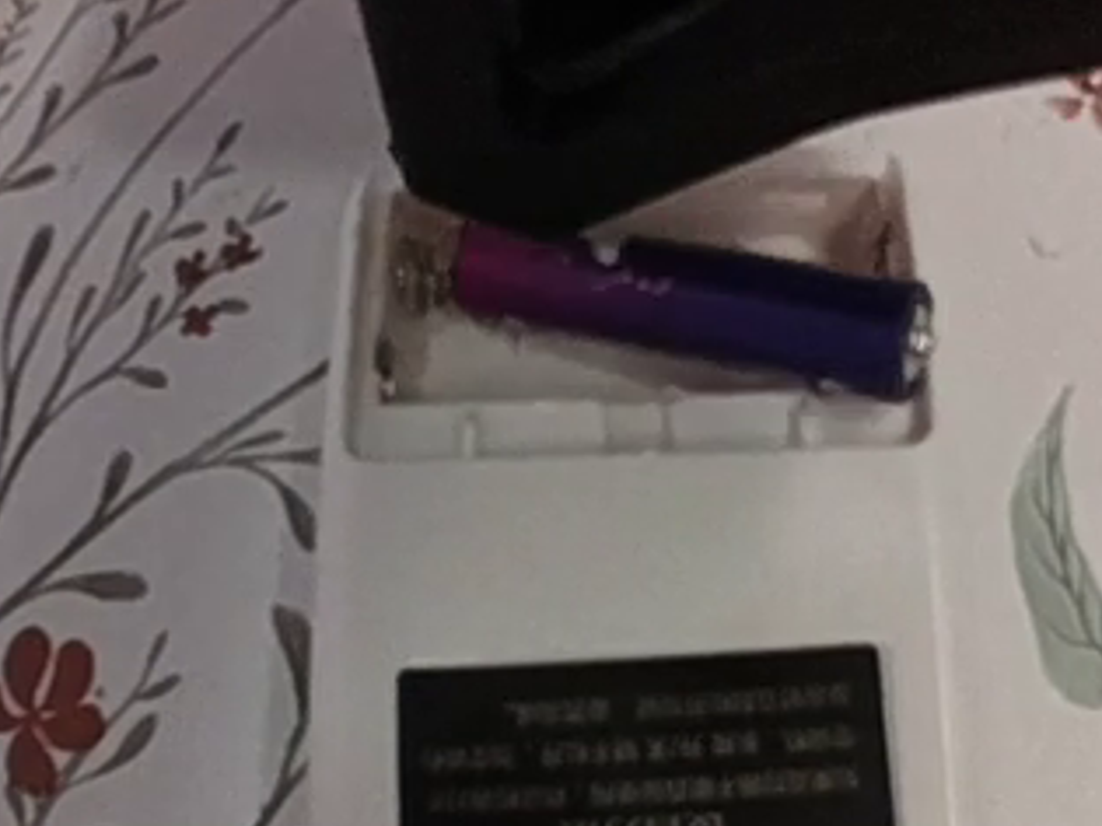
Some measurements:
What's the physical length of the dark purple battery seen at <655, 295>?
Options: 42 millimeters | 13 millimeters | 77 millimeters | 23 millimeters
42 millimeters
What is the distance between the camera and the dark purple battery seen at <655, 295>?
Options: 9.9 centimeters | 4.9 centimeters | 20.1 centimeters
9.9 centimeters
